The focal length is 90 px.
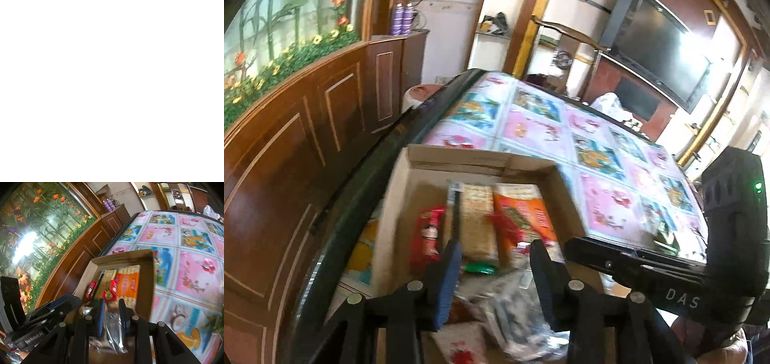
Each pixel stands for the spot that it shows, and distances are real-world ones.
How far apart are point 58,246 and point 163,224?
974mm

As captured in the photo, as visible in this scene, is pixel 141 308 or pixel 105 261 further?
pixel 105 261

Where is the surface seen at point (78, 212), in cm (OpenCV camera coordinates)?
(-45.9, -85.5, 91.6)

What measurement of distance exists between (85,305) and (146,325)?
0.541 feet

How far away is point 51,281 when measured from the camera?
719mm

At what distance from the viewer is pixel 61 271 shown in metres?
0.809

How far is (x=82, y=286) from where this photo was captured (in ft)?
0.848

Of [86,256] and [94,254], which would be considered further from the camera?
[94,254]

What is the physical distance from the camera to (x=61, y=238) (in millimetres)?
832

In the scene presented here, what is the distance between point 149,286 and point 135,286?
0.101 feet

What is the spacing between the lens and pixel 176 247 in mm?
193

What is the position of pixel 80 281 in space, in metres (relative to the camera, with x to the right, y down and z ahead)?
(-0.099, 0.024, 0.255)

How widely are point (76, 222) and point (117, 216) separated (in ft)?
2.065

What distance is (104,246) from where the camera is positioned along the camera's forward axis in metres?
1.234

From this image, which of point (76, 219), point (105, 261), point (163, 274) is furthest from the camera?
point (76, 219)

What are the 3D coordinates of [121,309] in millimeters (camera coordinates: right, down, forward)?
(11, 41, 93)

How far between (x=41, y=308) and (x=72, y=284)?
34.19 inches

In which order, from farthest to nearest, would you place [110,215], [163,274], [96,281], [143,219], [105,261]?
[110,215], [143,219], [105,261], [96,281], [163,274]

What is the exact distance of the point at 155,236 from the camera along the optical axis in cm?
25.9

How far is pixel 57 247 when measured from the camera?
0.793 m

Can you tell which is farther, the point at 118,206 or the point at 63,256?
the point at 118,206

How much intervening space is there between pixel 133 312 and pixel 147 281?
0.353 feet

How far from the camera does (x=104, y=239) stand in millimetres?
1227
